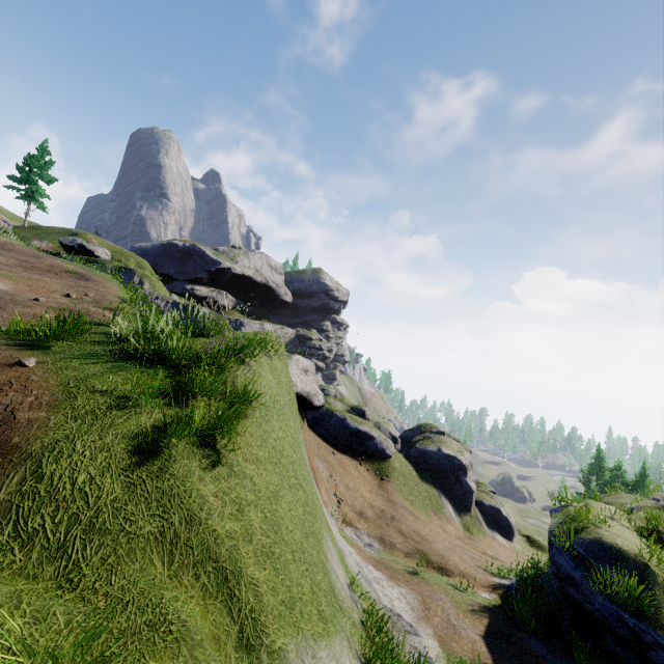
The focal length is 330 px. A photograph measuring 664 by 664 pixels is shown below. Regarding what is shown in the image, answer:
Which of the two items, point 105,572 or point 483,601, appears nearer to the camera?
point 105,572

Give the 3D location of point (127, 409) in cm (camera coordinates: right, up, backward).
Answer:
(-300, -113, -486)

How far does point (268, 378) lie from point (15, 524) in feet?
21.5

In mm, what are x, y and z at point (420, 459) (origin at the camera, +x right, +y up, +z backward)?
(6709, -9612, -25109)

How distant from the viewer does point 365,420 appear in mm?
24375

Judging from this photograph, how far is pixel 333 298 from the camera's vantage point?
73000mm

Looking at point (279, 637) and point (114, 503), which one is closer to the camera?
point (114, 503)

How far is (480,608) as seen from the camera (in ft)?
33.3

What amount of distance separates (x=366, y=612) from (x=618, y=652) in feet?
19.6

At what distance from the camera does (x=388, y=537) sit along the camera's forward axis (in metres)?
15.6

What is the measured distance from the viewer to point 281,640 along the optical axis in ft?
14.3

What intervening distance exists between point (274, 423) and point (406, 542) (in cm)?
1193

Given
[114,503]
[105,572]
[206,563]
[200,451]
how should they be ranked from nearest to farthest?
[105,572]
[114,503]
[206,563]
[200,451]

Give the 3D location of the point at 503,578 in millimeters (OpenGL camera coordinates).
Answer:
(7390, -10605, -14289)

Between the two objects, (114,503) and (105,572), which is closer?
(105,572)

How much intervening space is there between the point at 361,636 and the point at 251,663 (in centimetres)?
376

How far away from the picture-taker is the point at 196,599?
3945 mm

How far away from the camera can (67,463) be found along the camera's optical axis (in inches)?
150

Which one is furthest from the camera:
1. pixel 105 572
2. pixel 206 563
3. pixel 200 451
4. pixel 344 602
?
pixel 344 602

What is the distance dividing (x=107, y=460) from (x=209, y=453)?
1427 millimetres

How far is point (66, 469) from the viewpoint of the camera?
3.78 m

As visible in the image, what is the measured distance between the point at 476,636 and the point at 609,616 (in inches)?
124

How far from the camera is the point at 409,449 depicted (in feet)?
84.4
